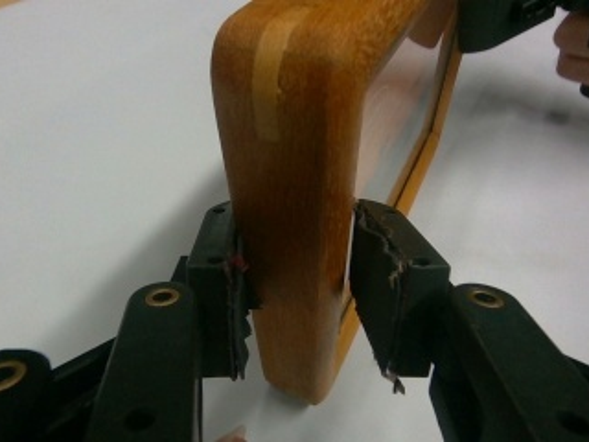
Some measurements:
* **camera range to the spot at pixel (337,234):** 0.08 m
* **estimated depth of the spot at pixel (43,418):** 0.05 m
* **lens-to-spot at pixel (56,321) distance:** 0.14 m
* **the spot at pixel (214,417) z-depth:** 0.13 m
